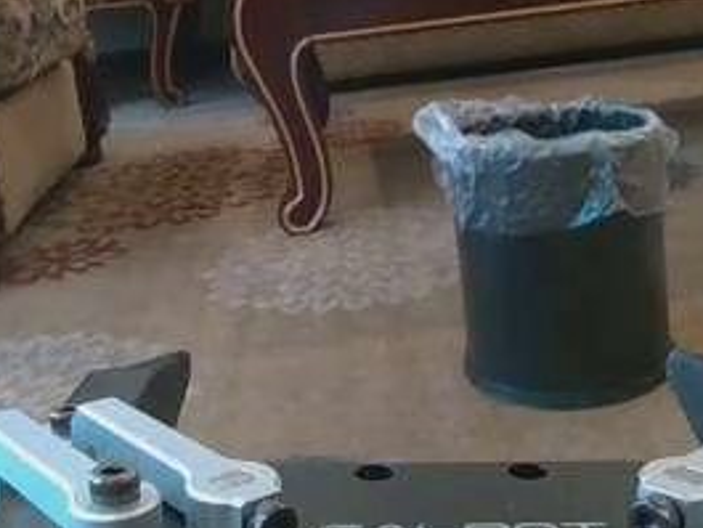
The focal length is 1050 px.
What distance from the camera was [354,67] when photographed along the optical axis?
9.288ft

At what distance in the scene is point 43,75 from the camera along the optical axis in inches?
78.71

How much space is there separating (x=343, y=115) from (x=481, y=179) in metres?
1.578

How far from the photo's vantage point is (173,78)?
296.7cm

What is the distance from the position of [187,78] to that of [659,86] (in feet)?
4.756

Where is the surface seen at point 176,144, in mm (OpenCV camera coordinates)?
(-419, -289, 2503)

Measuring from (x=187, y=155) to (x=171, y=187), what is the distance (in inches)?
11.47

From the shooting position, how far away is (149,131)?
8.792 feet

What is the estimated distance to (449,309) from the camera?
1341mm

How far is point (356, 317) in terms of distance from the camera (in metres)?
1.361

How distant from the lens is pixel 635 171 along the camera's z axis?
3.242 feet

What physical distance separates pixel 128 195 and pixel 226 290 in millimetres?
681

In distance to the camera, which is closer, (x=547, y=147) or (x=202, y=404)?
(x=547, y=147)

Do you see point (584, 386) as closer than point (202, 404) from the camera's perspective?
Yes

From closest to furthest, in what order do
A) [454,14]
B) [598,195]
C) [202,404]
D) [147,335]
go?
[598,195], [202,404], [147,335], [454,14]

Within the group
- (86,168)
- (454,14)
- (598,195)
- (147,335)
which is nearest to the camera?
(598,195)

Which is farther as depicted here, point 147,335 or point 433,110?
point 147,335

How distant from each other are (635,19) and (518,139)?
190.8 centimetres

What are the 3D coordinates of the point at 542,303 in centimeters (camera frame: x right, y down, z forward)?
(18.9, 3.7, 104.2)

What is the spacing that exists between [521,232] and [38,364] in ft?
2.170

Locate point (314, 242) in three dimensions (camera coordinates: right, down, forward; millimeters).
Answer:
(-58, -37, 1669)

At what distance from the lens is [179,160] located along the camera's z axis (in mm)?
2343

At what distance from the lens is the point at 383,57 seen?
9.173ft
